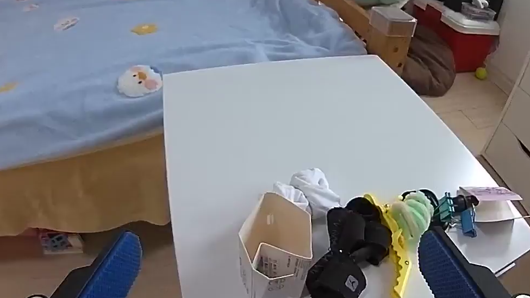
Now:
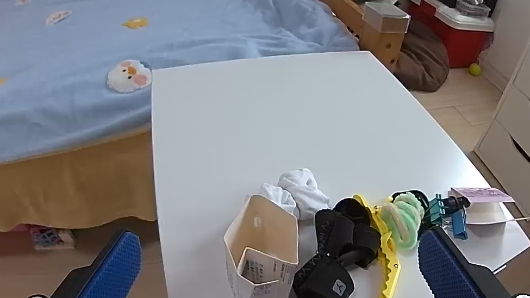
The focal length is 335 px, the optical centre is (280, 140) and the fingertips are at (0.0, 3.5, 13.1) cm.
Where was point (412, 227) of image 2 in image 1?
[422, 224]
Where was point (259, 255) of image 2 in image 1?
[273, 250]
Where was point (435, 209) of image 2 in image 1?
[444, 207]
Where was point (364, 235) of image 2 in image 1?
[376, 232]
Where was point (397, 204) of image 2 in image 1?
[407, 202]
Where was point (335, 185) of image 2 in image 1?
[345, 184]
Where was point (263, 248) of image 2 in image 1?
[277, 244]
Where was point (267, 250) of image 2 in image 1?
[281, 246]
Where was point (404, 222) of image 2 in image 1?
[414, 219]
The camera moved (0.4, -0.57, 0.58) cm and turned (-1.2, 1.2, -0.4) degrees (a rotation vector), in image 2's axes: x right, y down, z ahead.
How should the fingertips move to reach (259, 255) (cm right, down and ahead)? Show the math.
In image 1: (273, 250)
Lens distortion: small
Without the rotation = (273, 250) rotated by (1.2, -1.2, 0.4) degrees = (265, 242)
Shift in y = 242 − 255 = -13 px
Pixels from centre = 242 − 140 = 102 px
Depth = (focal length × move down − pixels from centre × move ahead) ÷ shift = (335 × (-0.57) − 102 × 0.58) ÷ (-13) = (-190.95 − 59.16) ÷ (-13) = -250.11 ÷ (-13) = 19.2 cm
Right of the camera ≈ -1.3 cm
Down from the camera ≈ 6.9 cm
From the fingertips = (right, down, depth) − fingertips = (-1.3, 6.9, 19.2) − (0.0, 3.5, 13.1) = (-1.3, 3.4, 6.1) cm
Between the fingers? no
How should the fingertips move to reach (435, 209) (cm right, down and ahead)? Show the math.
In image 1: (444, 207)
Lens distortion: too large to triangulate
Depth by eye ≈ 27.4 cm
Right of the camera ≈ 13.9 cm
Down from the camera ≈ 6.2 cm
From the fingertips = (right, down, depth) − fingertips = (13.9, 6.2, 27.4) − (0.0, 3.5, 13.1) = (13.9, 2.7, 14.3) cm
Between the fingers? no
